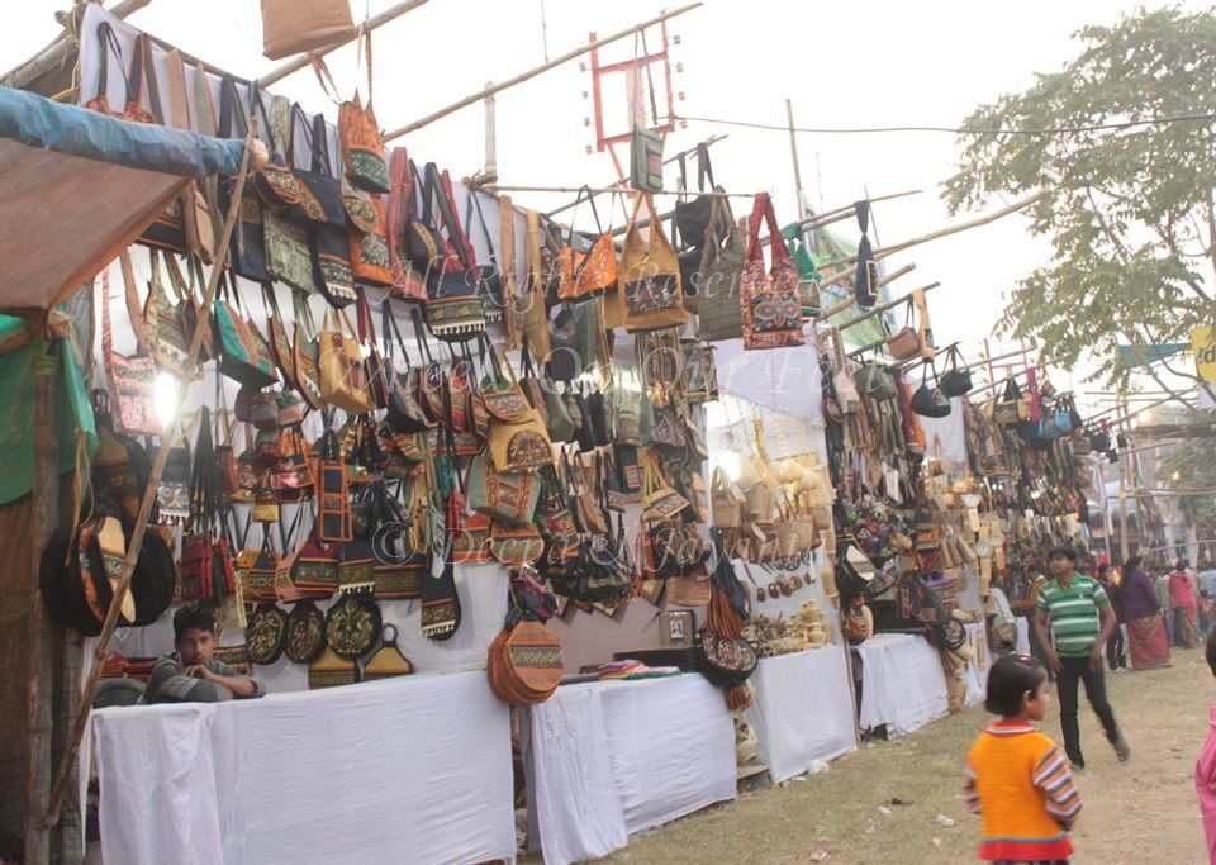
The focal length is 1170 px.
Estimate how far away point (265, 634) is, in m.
6.148
